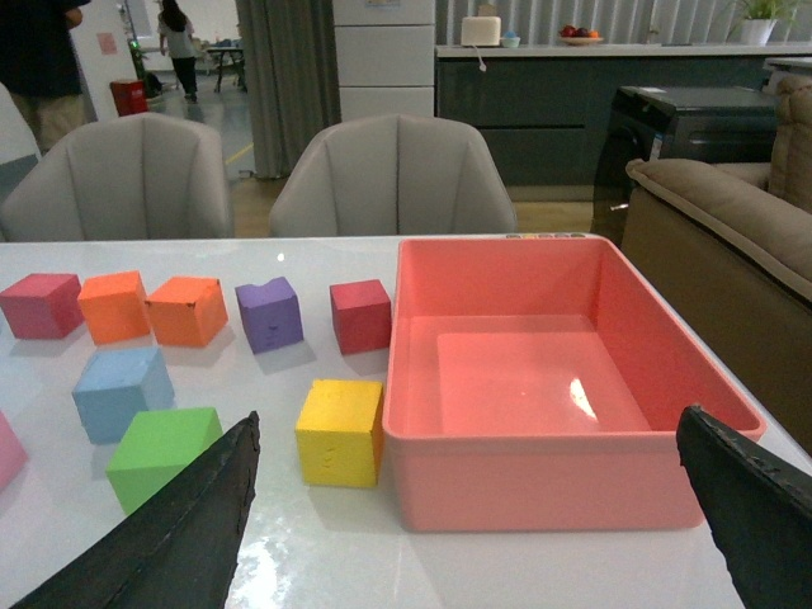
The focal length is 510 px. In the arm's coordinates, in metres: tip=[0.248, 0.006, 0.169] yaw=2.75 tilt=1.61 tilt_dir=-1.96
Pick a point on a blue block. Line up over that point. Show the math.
Blue block: pixel (122, 392)
Spot straight below the gripper: below the image
Offset right in the image ≈ -0.260 m
Offset up in the image ≈ 0.267 m
Image right, in the arm's axes = (cos(yaw), sin(yaw)) = (cos(2.75), sin(2.75)) = (-0.924, 0.382)
Image up, in the arm's axes = (-sin(yaw), cos(yaw)) = (-0.382, -0.924)
Move = offset right × image right + offset up × image up = -0.260 × (-0.924, 0.382) + 0.267 × (-0.382, -0.924) = (0.138, -0.346) m
Target = tip + move = (0.248, 0.006) + (0.138, -0.346) = (0.386, -0.340) m
Length of the move = √(0.138² + (-0.346)²) = 0.373 m
Lined up before moving (within 0.02 m)? 0.373 ≥ 0.02, so no
